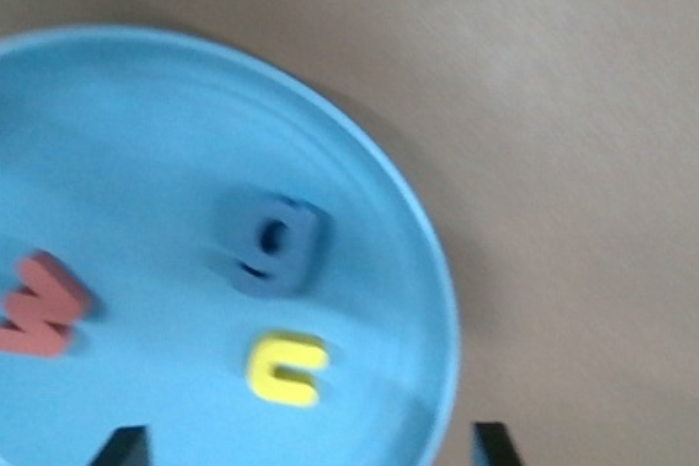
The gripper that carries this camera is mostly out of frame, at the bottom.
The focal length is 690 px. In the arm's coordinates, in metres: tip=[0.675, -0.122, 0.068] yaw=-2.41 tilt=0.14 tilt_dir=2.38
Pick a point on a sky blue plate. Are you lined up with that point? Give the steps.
Sky blue plate: at (107, 147)
Where the gripper would land: (319, 327)
Offset right in the picture ≈ -0.062 m
Offset up in the picture ≈ 0.061 m
Picture right, in the arm's axes = (cos(yaw), sin(yaw)) = (cos(-2.41), sin(-2.41)) = (-0.744, -0.668)
Picture up, in the arm's axes = (-sin(yaw), cos(yaw)) = (0.668, -0.744)
Move = offset right × picture right + offset up × picture up = -0.062 × (-0.744, -0.668) + 0.061 × (0.668, -0.744) = (0.087, -0.004) m
Goal = tip + move = (0.675, -0.122) + (0.087, -0.004) = (0.762, -0.126) m
Length of the move = √(0.087² + (-0.004)²) = 0.087 m
Lined up (within 0.02 m)? 0.087 ≥ 0.02, so no
